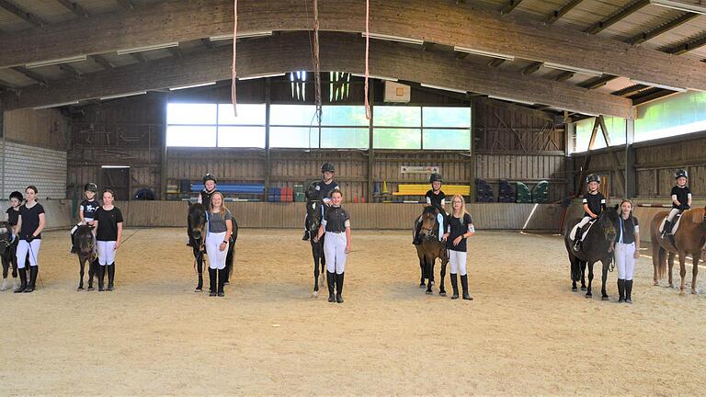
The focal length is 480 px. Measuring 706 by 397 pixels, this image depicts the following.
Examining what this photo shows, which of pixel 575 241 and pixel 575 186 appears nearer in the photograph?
pixel 575 241

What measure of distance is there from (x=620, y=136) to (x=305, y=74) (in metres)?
14.2

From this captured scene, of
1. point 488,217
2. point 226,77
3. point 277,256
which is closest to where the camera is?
point 277,256

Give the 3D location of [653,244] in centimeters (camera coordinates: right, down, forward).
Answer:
(553, 86, 880)

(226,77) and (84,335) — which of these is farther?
(226,77)

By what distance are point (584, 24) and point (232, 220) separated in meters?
10.7

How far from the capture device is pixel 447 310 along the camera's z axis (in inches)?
256

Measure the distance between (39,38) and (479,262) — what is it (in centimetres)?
1316

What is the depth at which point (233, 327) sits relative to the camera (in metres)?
5.48

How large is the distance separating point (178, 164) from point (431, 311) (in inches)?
768

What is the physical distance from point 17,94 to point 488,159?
20510 millimetres

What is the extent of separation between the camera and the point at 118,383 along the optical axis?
3719 millimetres

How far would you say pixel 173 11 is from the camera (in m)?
13.3

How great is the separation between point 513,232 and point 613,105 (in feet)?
22.7

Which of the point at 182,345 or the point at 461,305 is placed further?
the point at 461,305

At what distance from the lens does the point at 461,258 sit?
715 cm

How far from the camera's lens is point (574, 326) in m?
5.66

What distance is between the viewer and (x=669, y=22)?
11461mm

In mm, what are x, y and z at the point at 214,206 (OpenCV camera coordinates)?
(-2108, 119, 7277)

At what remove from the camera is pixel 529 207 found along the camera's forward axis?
23484 mm

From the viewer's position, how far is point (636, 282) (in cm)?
884

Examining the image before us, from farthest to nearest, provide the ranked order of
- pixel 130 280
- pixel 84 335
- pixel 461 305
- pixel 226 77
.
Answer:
1. pixel 226 77
2. pixel 130 280
3. pixel 461 305
4. pixel 84 335

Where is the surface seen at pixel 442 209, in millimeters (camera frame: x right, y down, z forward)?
(1434, 169, 7641)
